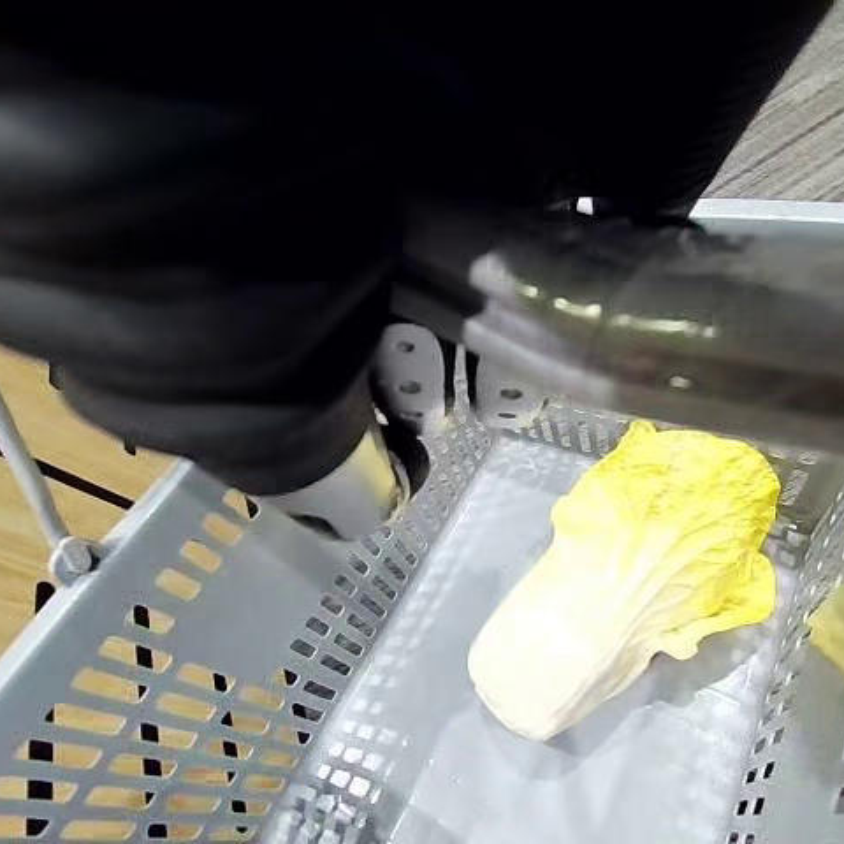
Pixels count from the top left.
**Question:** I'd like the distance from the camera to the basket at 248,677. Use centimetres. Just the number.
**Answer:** 26.1

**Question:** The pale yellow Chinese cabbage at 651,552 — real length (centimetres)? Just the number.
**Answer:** 16.3

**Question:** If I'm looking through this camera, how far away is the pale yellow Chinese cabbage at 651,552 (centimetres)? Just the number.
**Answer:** 24.5

